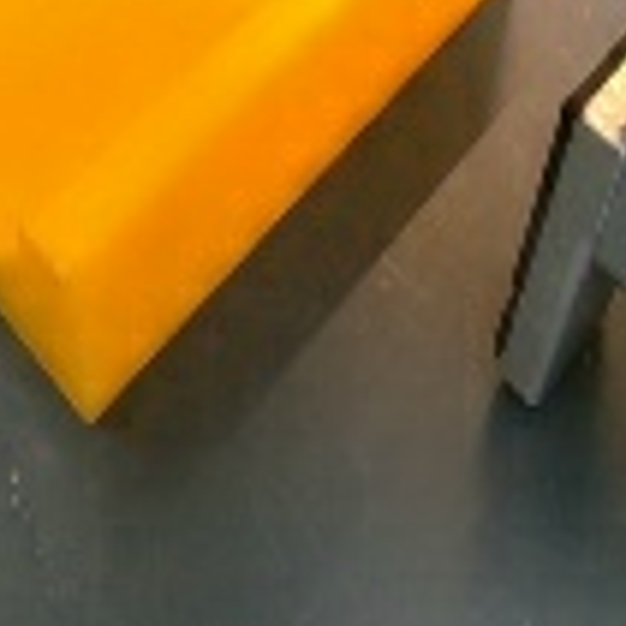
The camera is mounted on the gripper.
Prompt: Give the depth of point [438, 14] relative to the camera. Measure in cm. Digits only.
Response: 15.4

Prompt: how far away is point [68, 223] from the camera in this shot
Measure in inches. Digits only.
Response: 4.2

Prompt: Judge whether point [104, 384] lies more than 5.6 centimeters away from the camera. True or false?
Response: True.

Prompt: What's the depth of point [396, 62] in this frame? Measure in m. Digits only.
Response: 0.150

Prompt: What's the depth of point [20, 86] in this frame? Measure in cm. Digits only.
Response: 12.6

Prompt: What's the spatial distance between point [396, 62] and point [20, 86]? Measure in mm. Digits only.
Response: 59

